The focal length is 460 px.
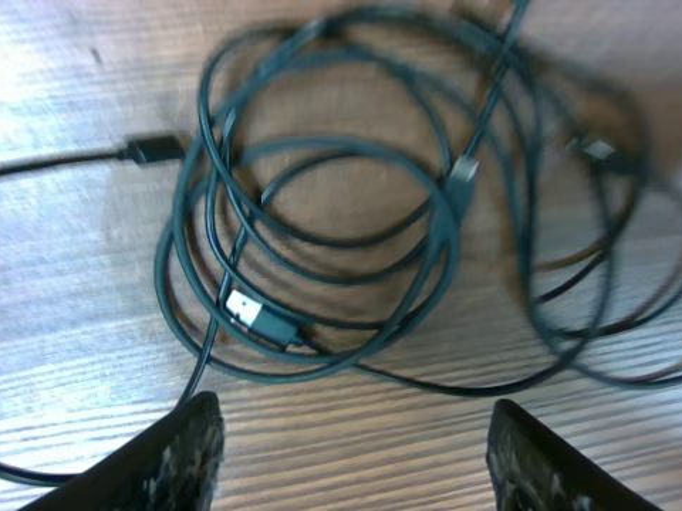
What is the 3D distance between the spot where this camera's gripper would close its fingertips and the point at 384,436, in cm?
12.9

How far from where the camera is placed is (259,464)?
0.207 meters

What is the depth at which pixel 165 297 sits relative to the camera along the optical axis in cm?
17.8

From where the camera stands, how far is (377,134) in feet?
0.571

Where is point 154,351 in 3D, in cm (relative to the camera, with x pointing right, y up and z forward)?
(-7.4, -3.8, 18.5)

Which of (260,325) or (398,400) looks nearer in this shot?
(260,325)

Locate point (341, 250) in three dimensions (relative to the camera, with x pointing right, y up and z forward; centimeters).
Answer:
(0.0, 0.2, 18.5)

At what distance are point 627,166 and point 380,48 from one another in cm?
11.8

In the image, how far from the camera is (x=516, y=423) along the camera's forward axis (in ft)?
0.261

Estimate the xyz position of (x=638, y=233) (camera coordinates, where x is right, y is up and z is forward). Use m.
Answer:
(0.135, 0.010, 0.202)

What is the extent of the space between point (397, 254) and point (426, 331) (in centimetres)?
3.9

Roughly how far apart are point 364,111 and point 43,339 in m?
0.148

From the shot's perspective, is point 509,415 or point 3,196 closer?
point 509,415

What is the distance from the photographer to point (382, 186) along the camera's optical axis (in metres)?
0.180

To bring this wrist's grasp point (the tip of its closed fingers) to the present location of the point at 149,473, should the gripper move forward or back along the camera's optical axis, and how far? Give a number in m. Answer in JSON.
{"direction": "back", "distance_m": 0.030}

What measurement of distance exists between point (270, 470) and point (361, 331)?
0.255 ft

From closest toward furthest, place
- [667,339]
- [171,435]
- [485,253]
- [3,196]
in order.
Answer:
[171,435] < [3,196] < [485,253] < [667,339]

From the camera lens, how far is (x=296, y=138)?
0.557ft

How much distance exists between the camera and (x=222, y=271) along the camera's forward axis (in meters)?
0.181

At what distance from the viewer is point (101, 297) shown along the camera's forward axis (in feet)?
0.579

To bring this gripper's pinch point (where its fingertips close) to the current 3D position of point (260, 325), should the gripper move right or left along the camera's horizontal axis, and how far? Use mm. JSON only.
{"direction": "left", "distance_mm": 35}

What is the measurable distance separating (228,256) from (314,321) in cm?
4.3

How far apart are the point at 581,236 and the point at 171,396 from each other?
0.618 feet

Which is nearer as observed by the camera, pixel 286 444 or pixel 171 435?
pixel 171 435

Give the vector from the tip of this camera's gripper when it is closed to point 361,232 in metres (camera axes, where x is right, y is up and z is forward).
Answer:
(0.005, 0.043, 0.088)

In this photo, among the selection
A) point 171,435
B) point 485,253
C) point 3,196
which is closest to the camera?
point 171,435

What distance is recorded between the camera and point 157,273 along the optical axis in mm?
175
